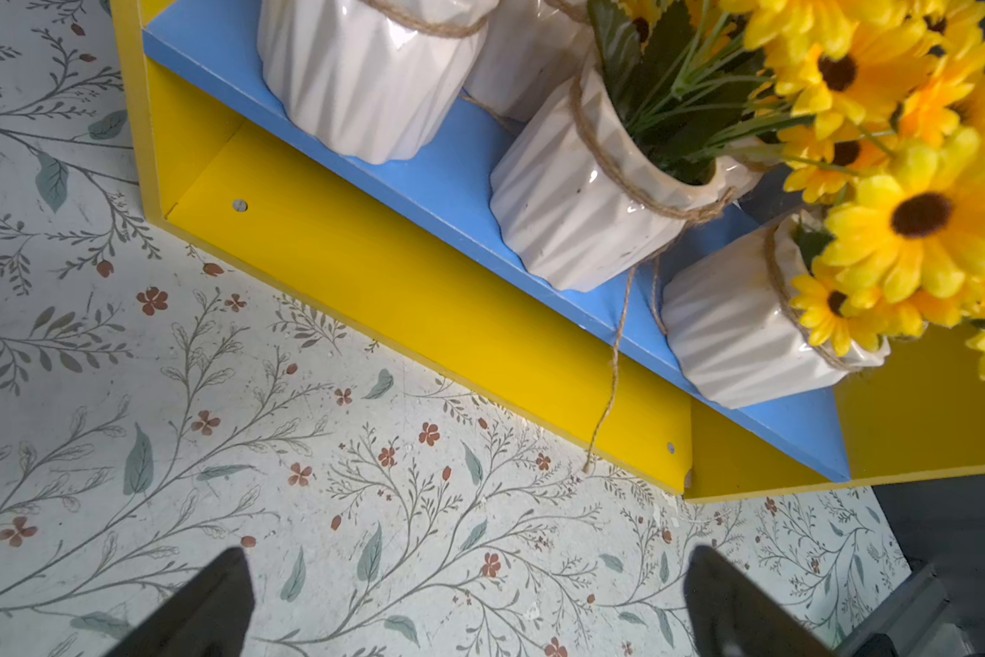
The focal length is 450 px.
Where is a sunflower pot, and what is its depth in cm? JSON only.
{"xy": [371, 39], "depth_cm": 16.1}
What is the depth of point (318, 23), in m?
0.161
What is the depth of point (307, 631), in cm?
25.0
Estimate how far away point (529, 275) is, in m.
0.237
